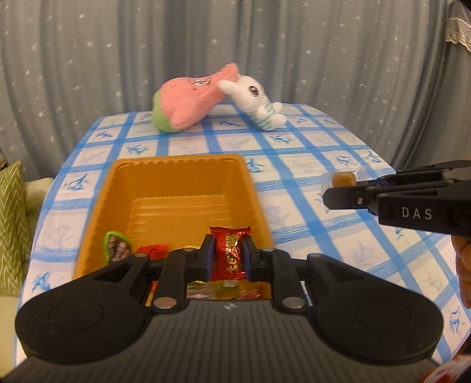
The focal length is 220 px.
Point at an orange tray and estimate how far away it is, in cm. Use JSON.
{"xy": [177, 188], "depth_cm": 35.7}
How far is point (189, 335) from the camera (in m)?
0.05
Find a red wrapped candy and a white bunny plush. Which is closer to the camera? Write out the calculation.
Red wrapped candy: pixel (229, 250), depth ≈ 13.6 cm
White bunny plush: pixel (256, 100), depth ≈ 49.7 cm
Compare the depths: 13.6 < 49.7
Answer: red wrapped candy
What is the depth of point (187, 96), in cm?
47.8
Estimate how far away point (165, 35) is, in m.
0.58
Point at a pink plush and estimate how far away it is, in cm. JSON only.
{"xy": [188, 103], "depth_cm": 47.2}
